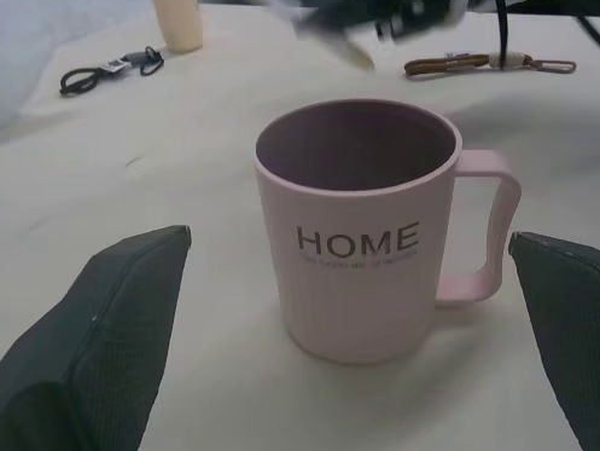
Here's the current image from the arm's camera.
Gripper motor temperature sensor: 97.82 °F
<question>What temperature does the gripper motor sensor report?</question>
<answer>The gripper motor sensor reports a temperature of 97.82 °F.</answer>
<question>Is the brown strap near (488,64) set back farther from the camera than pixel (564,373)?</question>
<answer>Yes</answer>
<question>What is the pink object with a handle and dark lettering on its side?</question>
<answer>It is a mug.</answer>
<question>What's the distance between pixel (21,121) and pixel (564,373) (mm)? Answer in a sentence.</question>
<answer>That's roughly 563 millimeters.</answer>
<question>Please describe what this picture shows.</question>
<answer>The picture shows a pink mug bearing the word "HOME" on a white surface between two dark gripper fingers, with a dark cord, a brown strap and other items in the background.</answer>
